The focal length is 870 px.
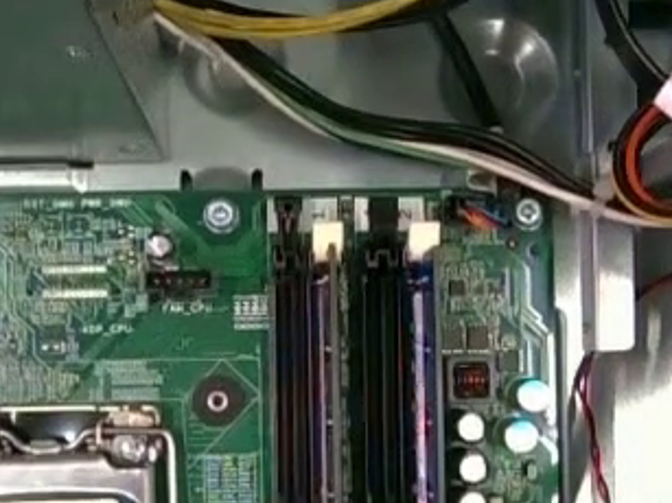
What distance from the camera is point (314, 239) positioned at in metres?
0.189

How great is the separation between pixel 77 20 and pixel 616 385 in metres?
0.160

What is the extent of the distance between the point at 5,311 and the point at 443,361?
10.3cm

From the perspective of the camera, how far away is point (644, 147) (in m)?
0.190

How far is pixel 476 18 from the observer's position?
22.8 centimetres

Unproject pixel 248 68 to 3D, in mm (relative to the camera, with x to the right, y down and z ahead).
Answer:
(-20, -41, 201)

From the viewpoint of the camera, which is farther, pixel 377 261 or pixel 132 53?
pixel 377 261

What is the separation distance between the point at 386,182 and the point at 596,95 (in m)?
0.057

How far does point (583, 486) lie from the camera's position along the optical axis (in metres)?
0.213

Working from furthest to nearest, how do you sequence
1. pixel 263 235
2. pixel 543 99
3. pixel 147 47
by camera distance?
1. pixel 543 99
2. pixel 263 235
3. pixel 147 47

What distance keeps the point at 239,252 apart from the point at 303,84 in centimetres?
4.1

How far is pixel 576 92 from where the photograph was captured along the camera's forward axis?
22.7cm

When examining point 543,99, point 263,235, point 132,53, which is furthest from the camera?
point 543,99

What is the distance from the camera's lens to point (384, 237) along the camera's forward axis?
0.636 feet

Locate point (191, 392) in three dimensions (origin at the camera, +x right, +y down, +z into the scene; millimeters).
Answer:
(-34, 33, 200)

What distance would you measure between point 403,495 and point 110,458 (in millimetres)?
68

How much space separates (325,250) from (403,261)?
19 millimetres

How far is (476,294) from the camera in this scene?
0.209 metres

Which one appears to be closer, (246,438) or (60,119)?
(60,119)

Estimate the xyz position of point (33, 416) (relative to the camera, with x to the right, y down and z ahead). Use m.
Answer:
(-0.070, 0.038, 0.195)

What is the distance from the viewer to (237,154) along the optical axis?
21.8 centimetres

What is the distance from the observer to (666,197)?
0.637ft
